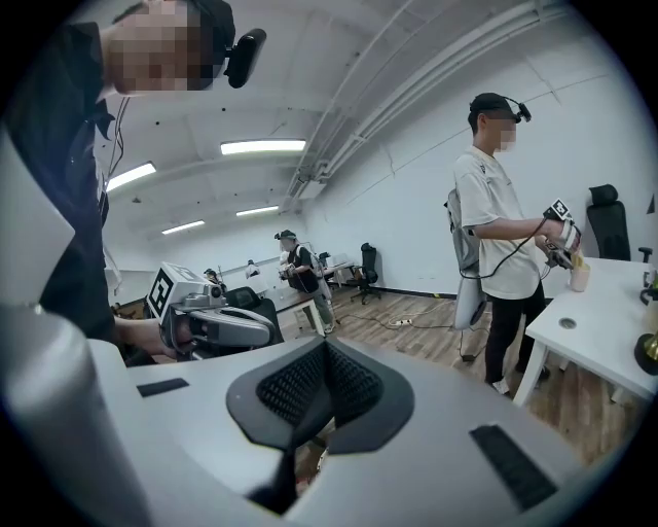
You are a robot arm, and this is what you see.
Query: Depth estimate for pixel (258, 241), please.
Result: 506.5 centimeters.
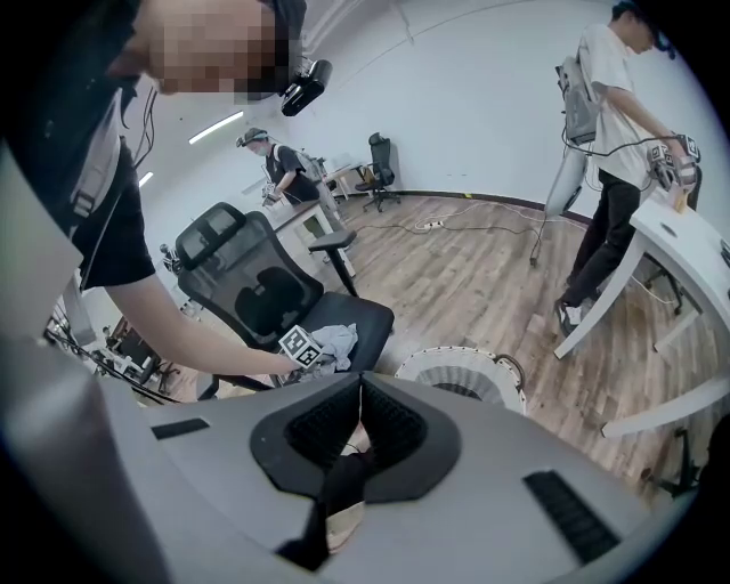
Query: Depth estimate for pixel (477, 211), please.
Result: 169.1 centimeters.
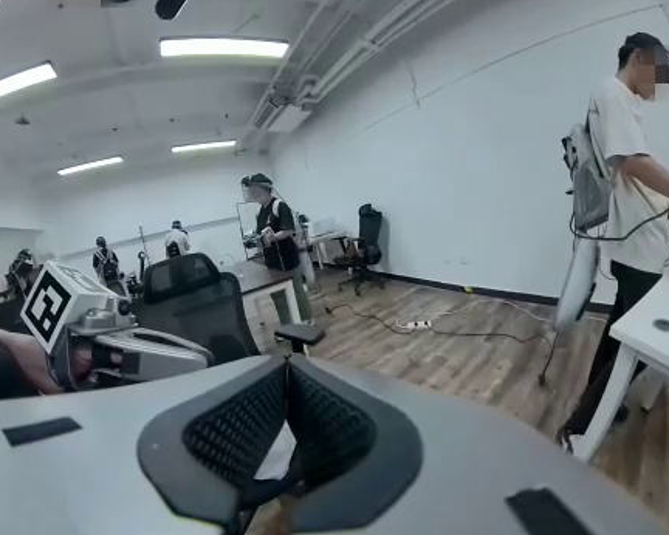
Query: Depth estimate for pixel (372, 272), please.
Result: 361.1 centimeters.
